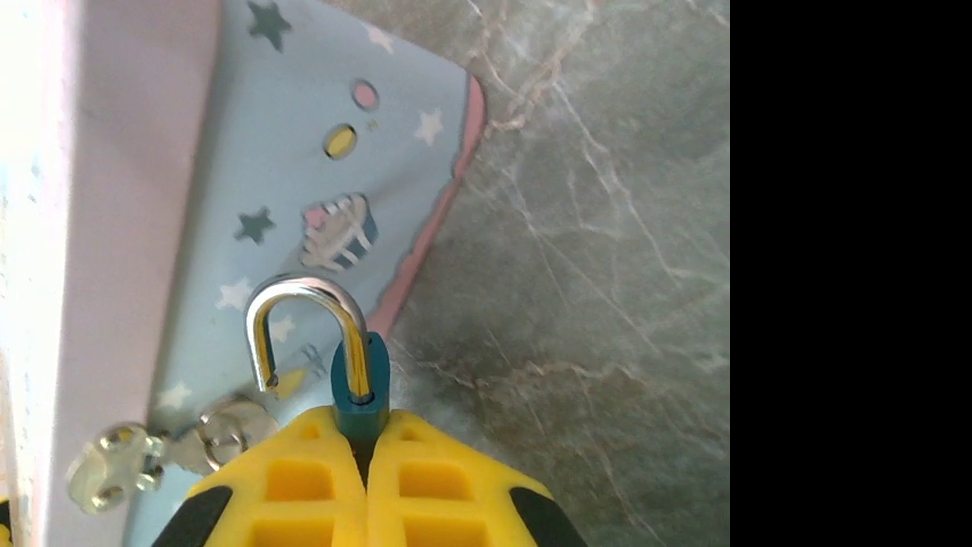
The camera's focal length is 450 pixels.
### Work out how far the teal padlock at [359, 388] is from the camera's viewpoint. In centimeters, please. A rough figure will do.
8 centimeters

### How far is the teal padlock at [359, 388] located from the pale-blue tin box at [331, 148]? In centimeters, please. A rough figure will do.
4 centimeters

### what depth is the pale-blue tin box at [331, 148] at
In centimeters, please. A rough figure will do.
7 centimeters

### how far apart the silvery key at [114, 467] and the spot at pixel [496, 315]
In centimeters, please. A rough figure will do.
8 centimeters

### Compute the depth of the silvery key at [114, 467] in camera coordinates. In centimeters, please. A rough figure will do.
8 centimeters

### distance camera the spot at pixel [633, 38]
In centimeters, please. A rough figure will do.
7 centimeters

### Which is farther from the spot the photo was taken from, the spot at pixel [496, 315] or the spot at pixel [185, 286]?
the spot at pixel [496, 315]

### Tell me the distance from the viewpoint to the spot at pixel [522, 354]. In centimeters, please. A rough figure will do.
9 centimeters

